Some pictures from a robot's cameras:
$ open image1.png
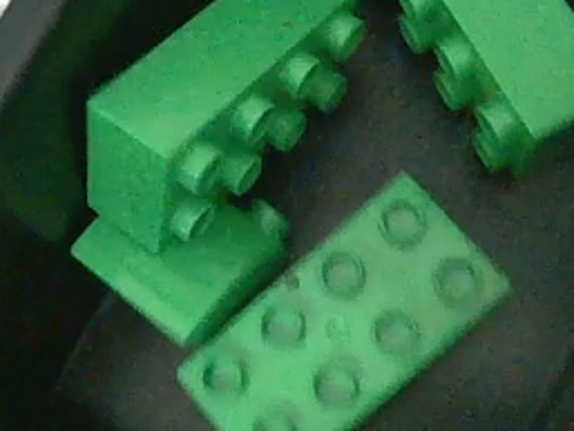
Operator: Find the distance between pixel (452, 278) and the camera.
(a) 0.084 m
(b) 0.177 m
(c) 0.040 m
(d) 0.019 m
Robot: (b) 0.177 m
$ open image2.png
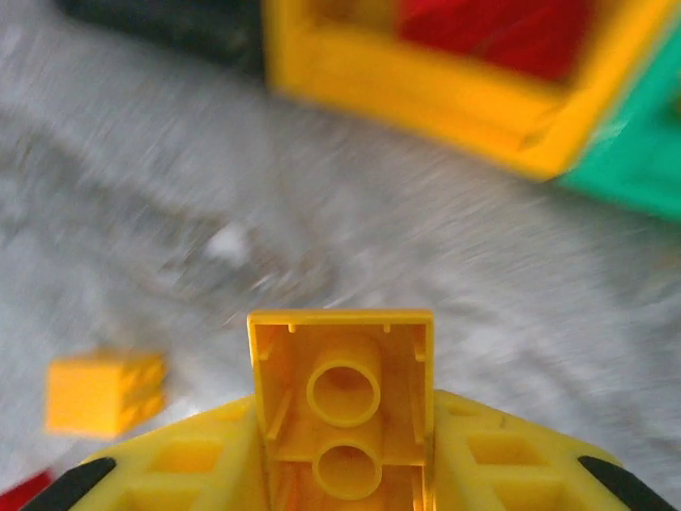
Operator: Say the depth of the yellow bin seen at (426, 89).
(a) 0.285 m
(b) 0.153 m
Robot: (b) 0.153 m
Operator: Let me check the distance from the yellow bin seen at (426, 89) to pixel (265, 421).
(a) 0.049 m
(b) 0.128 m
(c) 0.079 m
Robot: (b) 0.128 m
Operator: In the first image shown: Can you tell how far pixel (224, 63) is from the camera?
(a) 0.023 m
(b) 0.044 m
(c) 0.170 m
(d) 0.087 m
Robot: (c) 0.170 m
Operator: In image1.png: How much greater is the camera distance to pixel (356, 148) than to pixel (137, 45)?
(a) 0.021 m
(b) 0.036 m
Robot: (b) 0.036 m
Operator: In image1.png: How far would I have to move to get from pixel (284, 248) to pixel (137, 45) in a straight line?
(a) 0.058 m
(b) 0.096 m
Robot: (a) 0.058 m
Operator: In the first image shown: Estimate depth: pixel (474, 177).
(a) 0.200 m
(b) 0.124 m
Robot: (a) 0.200 m
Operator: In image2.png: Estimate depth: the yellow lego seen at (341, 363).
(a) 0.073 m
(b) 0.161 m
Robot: (a) 0.073 m
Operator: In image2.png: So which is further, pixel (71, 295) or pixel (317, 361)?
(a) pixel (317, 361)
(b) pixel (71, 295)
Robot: (b) pixel (71, 295)
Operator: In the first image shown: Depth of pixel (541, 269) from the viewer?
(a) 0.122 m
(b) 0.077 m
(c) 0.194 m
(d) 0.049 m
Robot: (c) 0.194 m
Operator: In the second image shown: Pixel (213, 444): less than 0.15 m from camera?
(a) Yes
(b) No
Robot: (a) Yes
